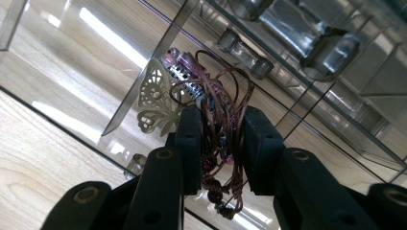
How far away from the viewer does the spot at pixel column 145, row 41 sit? 13.7 centimetres.
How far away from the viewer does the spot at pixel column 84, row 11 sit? 13.3 centimetres.
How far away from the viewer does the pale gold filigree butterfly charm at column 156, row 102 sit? 12.3 centimetres.
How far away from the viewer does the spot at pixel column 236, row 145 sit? 9.4 centimetres.
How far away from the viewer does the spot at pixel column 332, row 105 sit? 14.8 centimetres.
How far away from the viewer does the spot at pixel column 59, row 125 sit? 14.2 centimetres.
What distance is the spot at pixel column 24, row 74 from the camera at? 13.7 centimetres.
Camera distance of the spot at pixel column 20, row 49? 13.5 centimetres.
